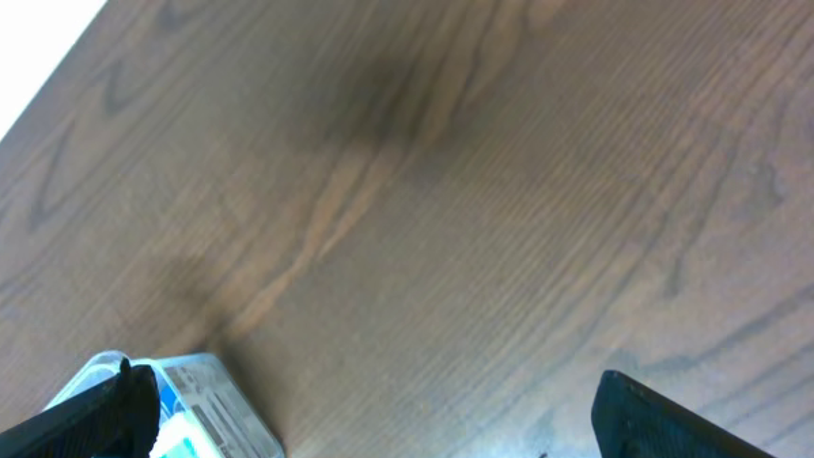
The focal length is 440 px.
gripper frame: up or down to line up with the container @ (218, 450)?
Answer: The gripper should go down.
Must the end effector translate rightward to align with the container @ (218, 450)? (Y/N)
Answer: N
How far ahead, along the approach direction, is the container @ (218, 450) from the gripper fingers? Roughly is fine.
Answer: About 12 centimetres, forward only.
